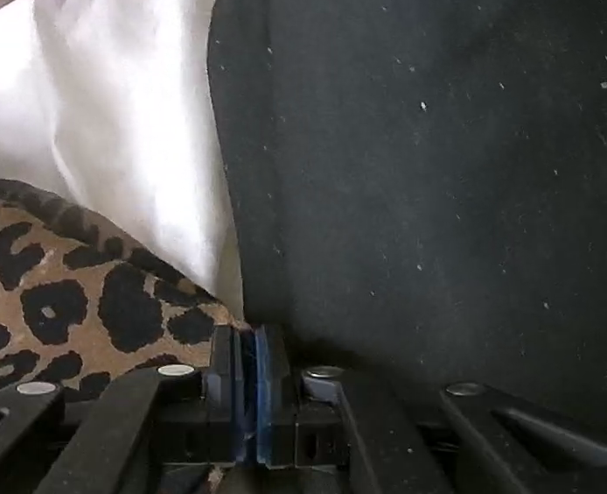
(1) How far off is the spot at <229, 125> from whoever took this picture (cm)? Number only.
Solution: 23.2
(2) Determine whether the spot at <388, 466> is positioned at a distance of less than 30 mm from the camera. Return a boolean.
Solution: false
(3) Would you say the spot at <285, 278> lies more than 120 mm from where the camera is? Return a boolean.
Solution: true
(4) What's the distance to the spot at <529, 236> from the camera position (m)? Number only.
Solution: 0.161
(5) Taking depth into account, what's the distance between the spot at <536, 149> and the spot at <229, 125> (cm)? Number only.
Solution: 11.3
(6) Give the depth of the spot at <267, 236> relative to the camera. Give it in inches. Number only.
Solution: 8.3
